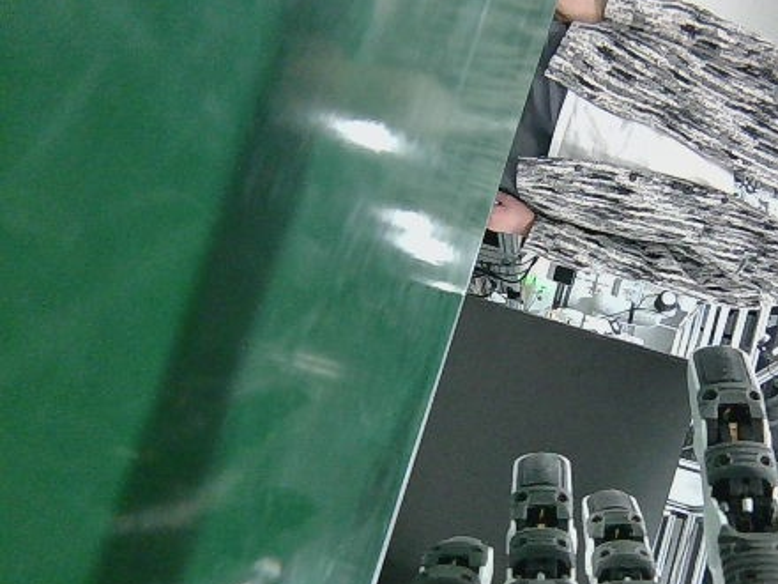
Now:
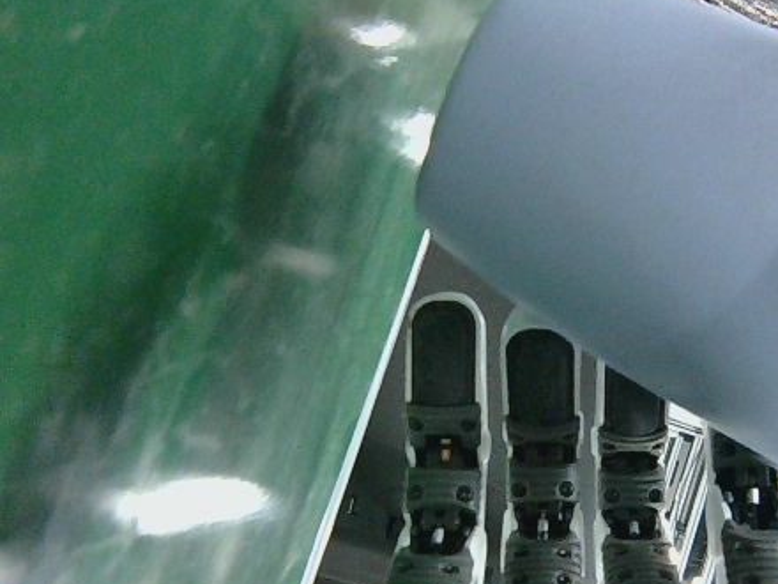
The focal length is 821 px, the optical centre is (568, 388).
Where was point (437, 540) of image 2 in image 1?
out of view
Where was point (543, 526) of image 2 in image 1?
out of view
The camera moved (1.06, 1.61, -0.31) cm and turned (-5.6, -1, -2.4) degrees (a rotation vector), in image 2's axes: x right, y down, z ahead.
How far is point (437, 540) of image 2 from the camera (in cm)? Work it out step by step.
In image 1: out of view, so can't triangulate
Depth by eye ~ 19.0 cm
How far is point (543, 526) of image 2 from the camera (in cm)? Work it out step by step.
In image 1: out of view, so can't triangulate
Depth by eye ~ 19.5 cm
